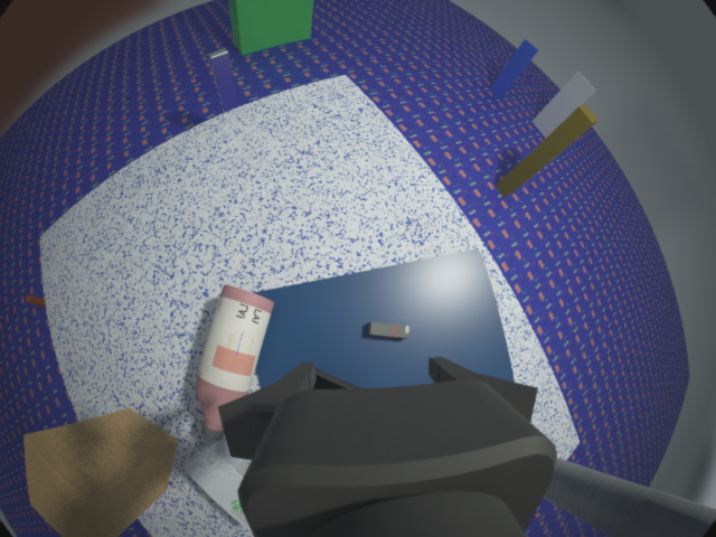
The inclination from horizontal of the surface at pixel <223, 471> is 0 degrees.
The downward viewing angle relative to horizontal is 71 degrees.
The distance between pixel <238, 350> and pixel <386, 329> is 19.5 centimeters.
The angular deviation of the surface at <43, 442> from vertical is 0 degrees.
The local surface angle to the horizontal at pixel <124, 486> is 90 degrees.
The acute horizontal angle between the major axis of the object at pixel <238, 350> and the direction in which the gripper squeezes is 74 degrees.
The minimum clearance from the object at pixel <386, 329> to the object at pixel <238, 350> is 13.2 centimeters.
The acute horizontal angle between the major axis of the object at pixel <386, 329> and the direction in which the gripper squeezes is 8 degrees.
